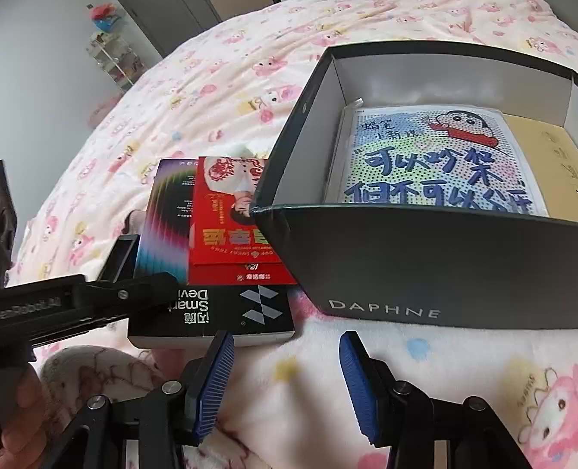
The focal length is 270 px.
The camera is separated from the cartoon card at (x=432, y=162) by 18 centimeters.
The depth of the point at (x=387, y=376) is 8 centimeters.
In camera coordinates, the point at (x=113, y=268) has a depth of 22 centimeters.
In this image, the point at (x=117, y=141) is behind the point at (x=507, y=326) by roughly 47 centimeters.
Of the point at (x=312, y=338) and the point at (x=145, y=107), the camera is farther from the point at (x=145, y=107).
